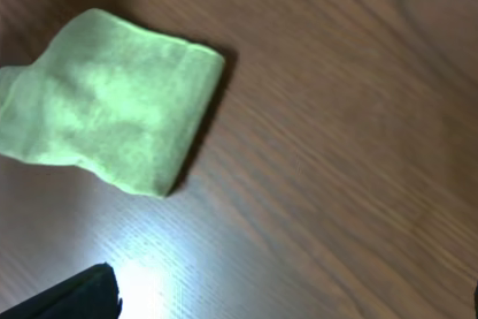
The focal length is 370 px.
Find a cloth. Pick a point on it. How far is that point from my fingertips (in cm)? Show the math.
Where the fingertips would meet: at (291, 296), depth ≈ 9.5 cm
Cloth: at (100, 108), depth ≈ 30.1 cm
Forward = object depth − fingertip depth = 30.1 − 9.5 = 20.6 cm
Right of the fingertips ≈ -15.5 cm
Down from the fingertips ≈ -7.6 cm
Total distance = √(forward² + right² + down²) = √(20.6² + (-15.5)² + (-7.6)²) = 26.9 cm
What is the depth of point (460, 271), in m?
0.291
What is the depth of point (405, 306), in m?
0.293
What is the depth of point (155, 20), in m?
0.332
